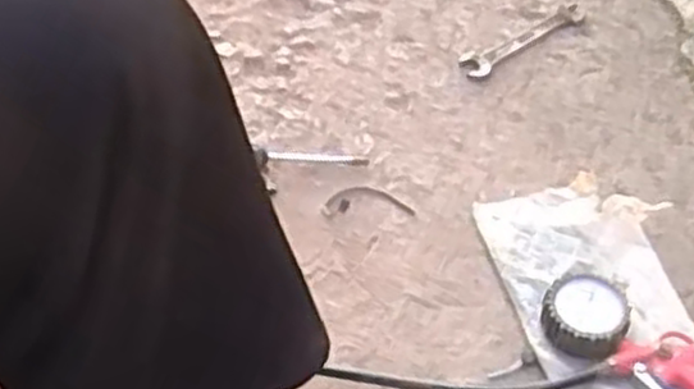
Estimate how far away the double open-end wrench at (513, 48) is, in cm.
107.1
